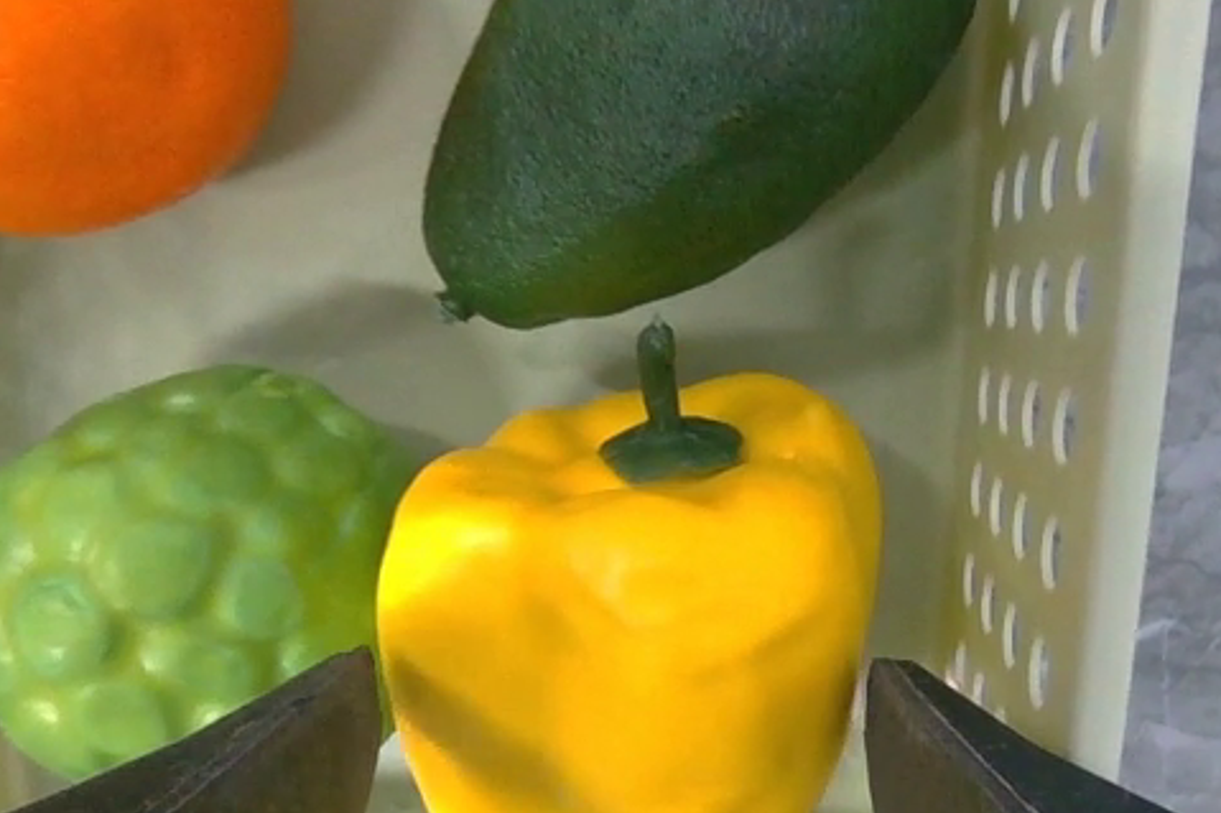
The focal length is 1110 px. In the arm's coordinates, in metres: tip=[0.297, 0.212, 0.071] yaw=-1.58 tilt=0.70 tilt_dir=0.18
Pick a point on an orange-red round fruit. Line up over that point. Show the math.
Orange-red round fruit: pixel (39, 75)
Spot straight below the gripper: (622, 681)
Gap right in the image ~ -0.075 m
Gap up in the image ~ 0.079 m
Image right, in the arm's axes = (cos(yaw), sin(yaw)) = (cos(-1.58), sin(-1.58)) = (-0.009, -1.000)
Image up, in the arm's axes = (-sin(yaw), cos(yaw)) = (1.000, -0.009)
Move = gap right * image right + gap up * image up = -0.075 * (-0.009, -1.000) + 0.079 * (1.000, -0.009) = (0.080, 0.074) m
New position = tip + move = (0.297, 0.212) + (0.080, 0.074) = (0.377, 0.286) m
Length of the move = sqrt(0.080**2 + 0.074**2) = 0.109 m
Lined up to begin with (within 0.02 m)? 0.109 >= 0.02, so no
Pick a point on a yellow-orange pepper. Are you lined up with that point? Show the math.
Yellow-orange pepper: pixel (625, 592)
Spot straight below the gripper: (622, 681)
Gap right in the image ~ 0.003 m
Gap up in the image ~ 0.015 m
Image right, in the arm's axes = (cos(yaw), sin(yaw)) = (cos(-1.58), sin(-1.58)) = (-0.009, -1.000)
Image up, in the arm's axes = (-sin(yaw), cos(yaw)) = (1.000, -0.009)
Move = gap right * image right + gap up * image up = 0.003 * (-0.009, -1.000) + 0.015 * (1.000, -0.009) = (0.015, -0.003) m
New position = tip + move = (0.297, 0.212) + (0.015, -0.003) = (0.312, 0.209) m
Length of the move = sqrt(0.015**2 + (-0.003)**2) = 0.015 m
Lined up (within 0.02 m)? 0.015 < 0.02, so yes
